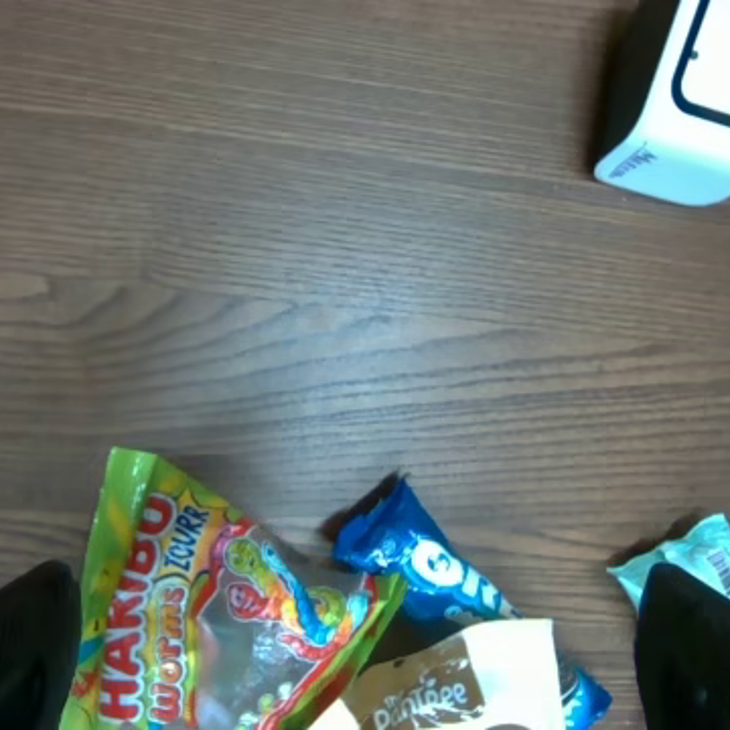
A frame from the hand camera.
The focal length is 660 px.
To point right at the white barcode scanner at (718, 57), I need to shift 19.7 cm right and 6.8 cm up.
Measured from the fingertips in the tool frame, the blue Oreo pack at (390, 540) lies 2.1 cm right, 16.3 cm down and 20.2 cm forward.
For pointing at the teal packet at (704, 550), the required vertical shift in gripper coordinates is down.
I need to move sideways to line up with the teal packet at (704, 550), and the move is 22.3 cm right.
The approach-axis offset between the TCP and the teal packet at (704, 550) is 24.8 cm.
